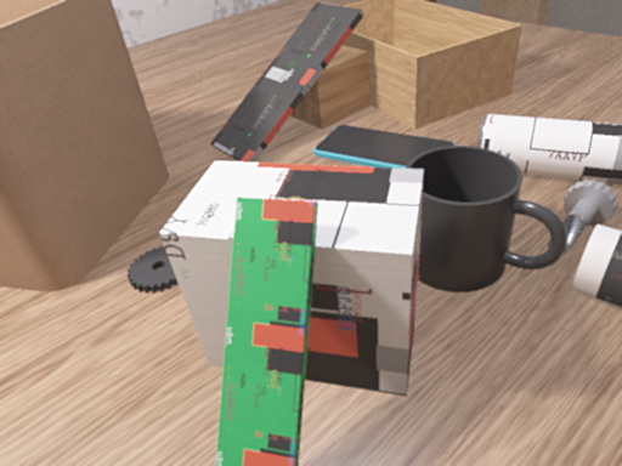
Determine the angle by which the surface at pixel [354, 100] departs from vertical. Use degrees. Around 0°.
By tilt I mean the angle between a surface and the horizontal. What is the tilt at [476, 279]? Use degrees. Around 90°.
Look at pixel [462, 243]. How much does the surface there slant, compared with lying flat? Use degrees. Around 90°.
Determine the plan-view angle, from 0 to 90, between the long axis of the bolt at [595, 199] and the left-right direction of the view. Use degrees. Around 48°.
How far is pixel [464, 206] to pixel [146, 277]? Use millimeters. Around 257 mm.
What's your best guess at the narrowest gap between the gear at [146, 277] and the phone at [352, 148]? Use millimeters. Around 195 mm.
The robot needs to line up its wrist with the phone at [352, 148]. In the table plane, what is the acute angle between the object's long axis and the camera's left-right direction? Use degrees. Around 30°.
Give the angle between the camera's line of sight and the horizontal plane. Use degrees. Around 38°.
